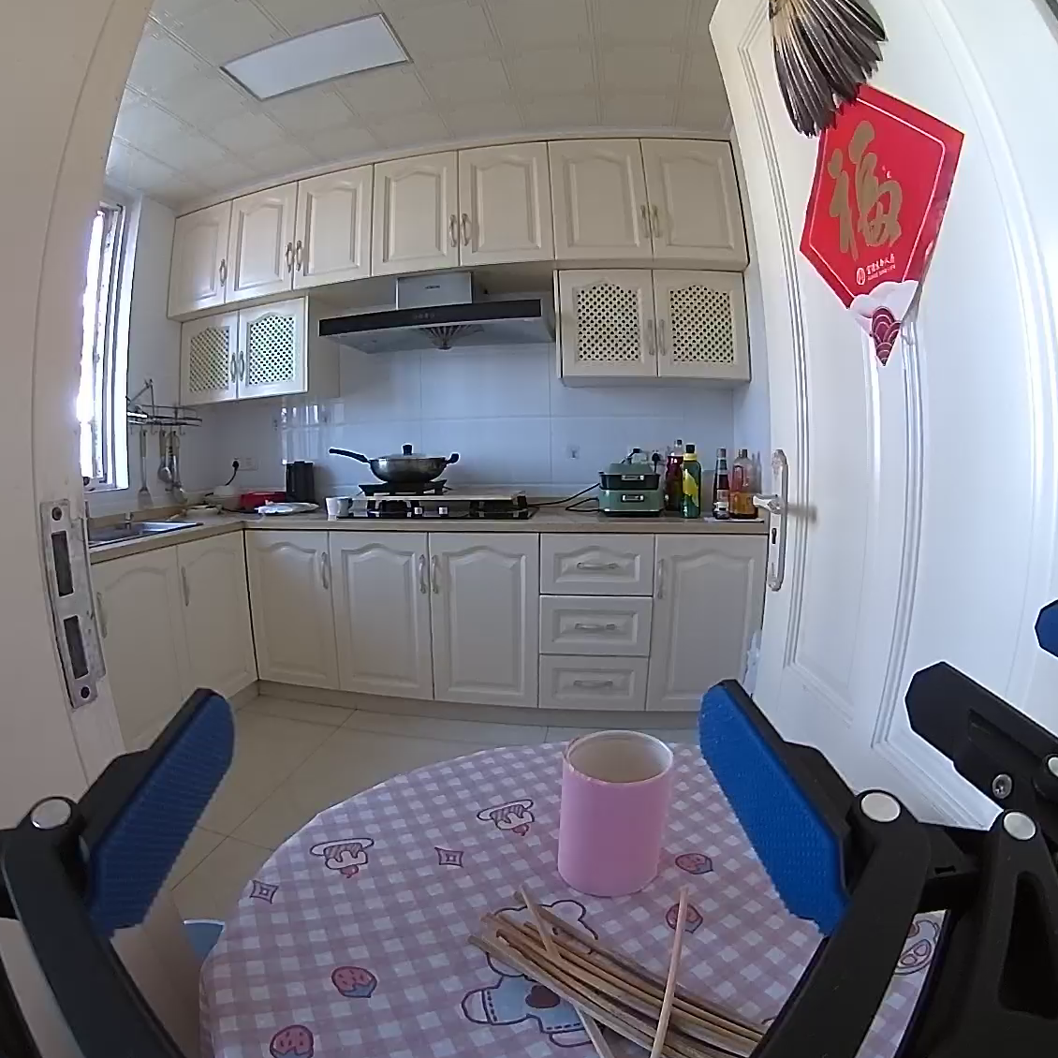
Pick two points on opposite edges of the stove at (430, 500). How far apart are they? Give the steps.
Physical size: about 63.6 cm
Edge pixels: (365, 500), (527, 500)
Size in the image = 527 - 365 = 162 px
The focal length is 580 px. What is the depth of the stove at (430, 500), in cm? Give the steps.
Distance from the camera = focal length * physical size / size in the image = 580 * 63.6 / 162 = 227.7 cm
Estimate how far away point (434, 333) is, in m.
2.224
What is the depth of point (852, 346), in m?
0.648
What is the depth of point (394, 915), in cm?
34.6
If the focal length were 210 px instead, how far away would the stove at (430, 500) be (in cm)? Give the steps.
Distance from the camera = focal length * physical size / size in the image = 210 * 63.6 / 162 = 82.4 cm
